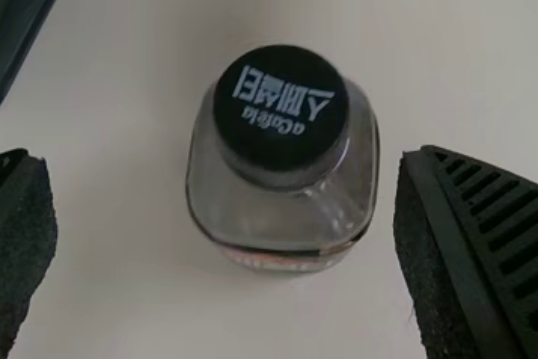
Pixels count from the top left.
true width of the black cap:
36 mm
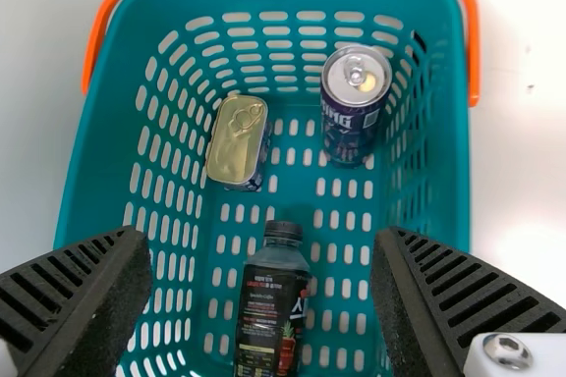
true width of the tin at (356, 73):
50 mm
